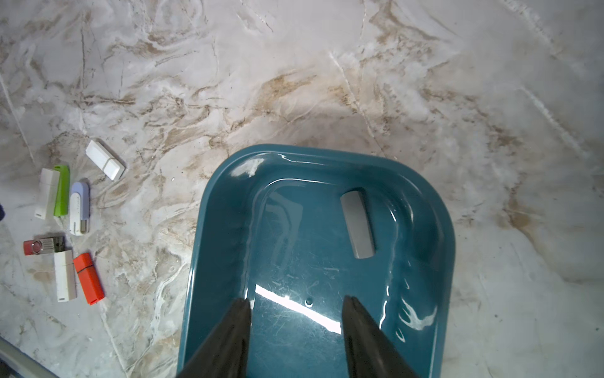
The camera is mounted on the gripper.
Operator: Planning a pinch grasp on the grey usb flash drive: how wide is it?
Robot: 0.8 in
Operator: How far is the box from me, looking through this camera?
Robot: 7.8 in
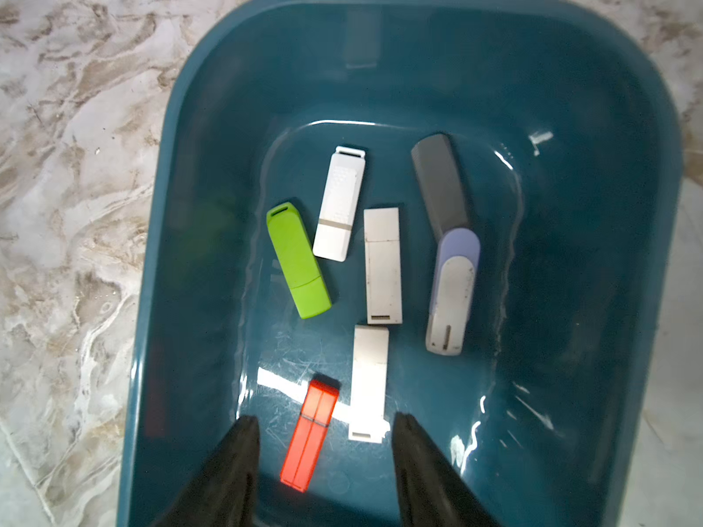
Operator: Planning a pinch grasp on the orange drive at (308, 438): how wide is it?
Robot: 0.7 in
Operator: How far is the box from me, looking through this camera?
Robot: 4.1 in
